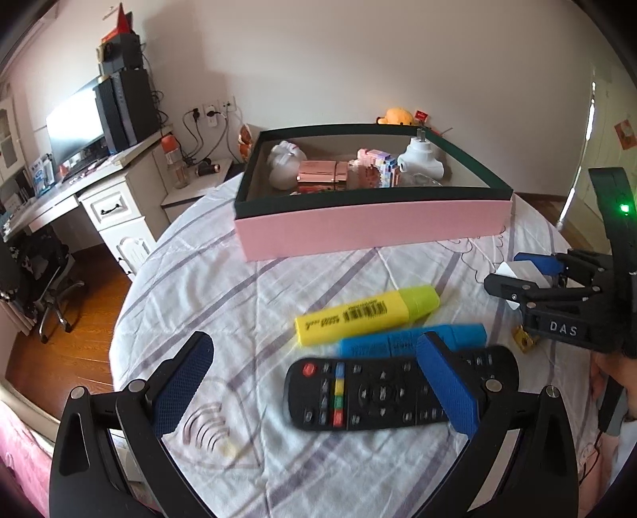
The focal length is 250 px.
The span of the yellow highlighter at pixel (366, 315) from edge to edge is 24 millimetres.
Comparing the black remote with the blue highlighter at pixel (410, 339), the object at greater depth is the blue highlighter.
Of the pink box and the yellow highlighter at pixel (366, 315), the one nearer the lens is the yellow highlighter.
